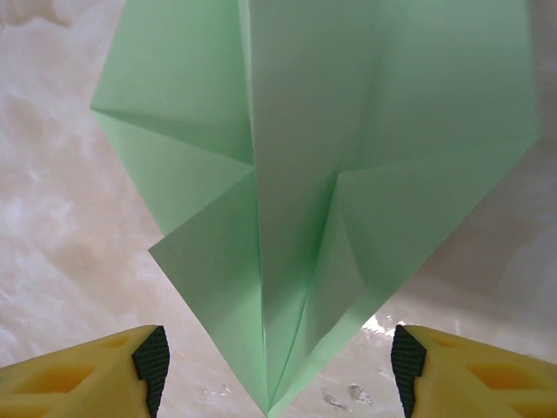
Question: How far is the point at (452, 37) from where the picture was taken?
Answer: 0.101m

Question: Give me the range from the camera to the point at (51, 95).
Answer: 0.145m

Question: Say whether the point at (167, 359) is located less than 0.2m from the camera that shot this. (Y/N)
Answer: Y

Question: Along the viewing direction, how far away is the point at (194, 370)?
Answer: 0.151m

